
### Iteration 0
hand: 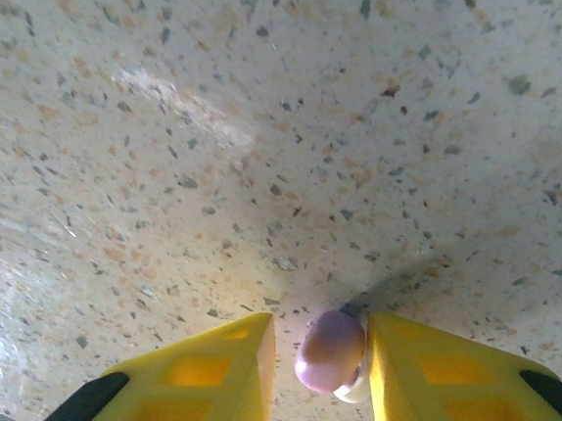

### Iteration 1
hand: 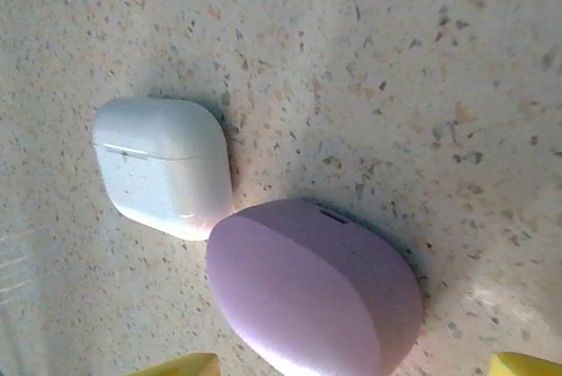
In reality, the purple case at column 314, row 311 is 55 mm wide.
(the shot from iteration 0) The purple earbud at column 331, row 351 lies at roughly 90 mm from the camera.
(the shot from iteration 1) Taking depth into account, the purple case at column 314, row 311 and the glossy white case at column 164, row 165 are 66 mm apart.
